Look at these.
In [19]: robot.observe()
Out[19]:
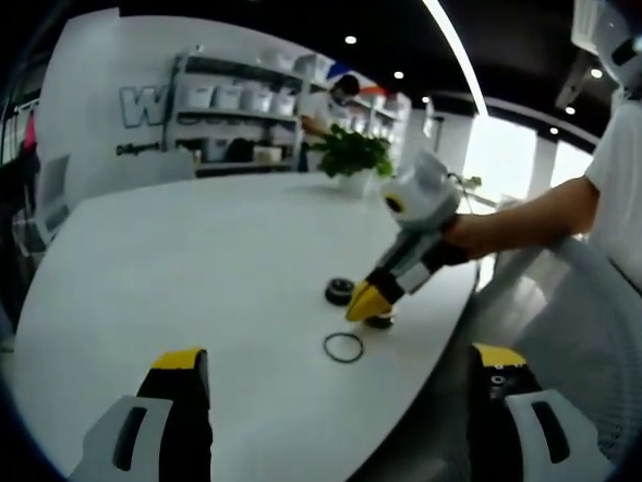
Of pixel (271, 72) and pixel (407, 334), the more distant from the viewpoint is pixel (271, 72).
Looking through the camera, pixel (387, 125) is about 3965 millimetres away.
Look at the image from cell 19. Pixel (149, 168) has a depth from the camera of 958 millimetres.
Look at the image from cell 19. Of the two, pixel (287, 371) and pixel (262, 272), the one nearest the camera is pixel (287, 371).
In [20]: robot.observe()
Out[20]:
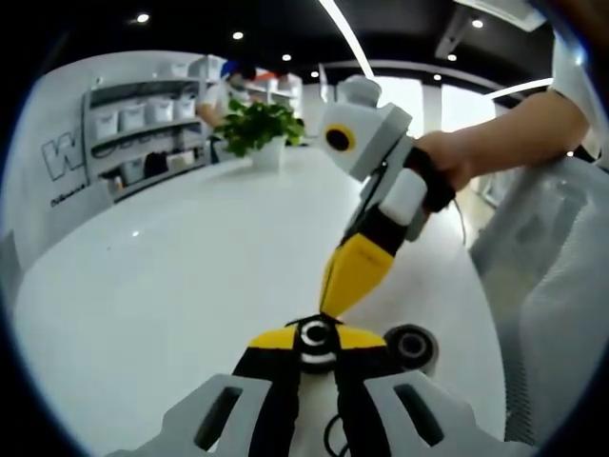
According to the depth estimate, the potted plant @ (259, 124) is 638 millimetres from the camera.
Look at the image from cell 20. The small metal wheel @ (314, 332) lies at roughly 123 millimetres from the camera.
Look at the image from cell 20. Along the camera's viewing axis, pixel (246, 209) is 376 millimetres out.
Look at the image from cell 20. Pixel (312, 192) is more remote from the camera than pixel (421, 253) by 226 millimetres.
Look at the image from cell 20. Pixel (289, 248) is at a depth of 249 millimetres.
